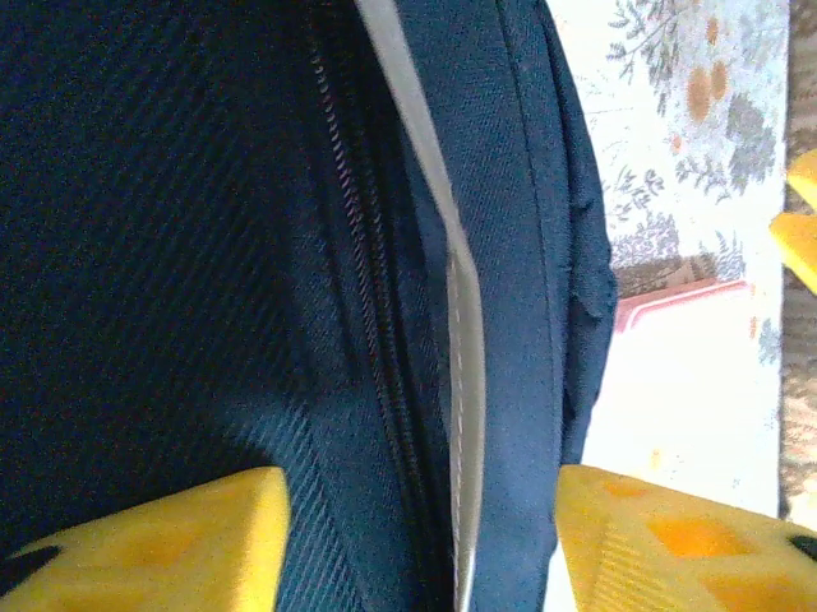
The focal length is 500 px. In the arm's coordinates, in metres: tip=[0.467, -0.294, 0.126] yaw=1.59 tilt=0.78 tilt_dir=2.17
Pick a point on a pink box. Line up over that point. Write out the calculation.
Pink box: pixel (677, 306)
Going straight down, the gripper lands at: (407, 480)
Offset right in the image ≈ 0.347 m
Offset up in the image ≈ 0.015 m
Image right, in the arm's axes = (cos(yaw), sin(yaw)) = (cos(1.59), sin(1.59)) = (-0.019, 1.000)
Image up, in the arm's axes = (-sin(yaw), cos(yaw)) = (-1.000, -0.019)
Move = offset right · image right + offset up · image up = 0.347 · (-0.019, 1.000) + 0.015 · (-1.000, -0.019) = (-0.022, 0.347) m
Goal = tip + move = (0.467, -0.294) + (-0.022, 0.347) = (0.445, 0.053) m
Distance to move = √((-0.022)² + 0.347²) = 0.348 m
Lined up already (within 0.02 m)? 0.348 ≥ 0.02, so no
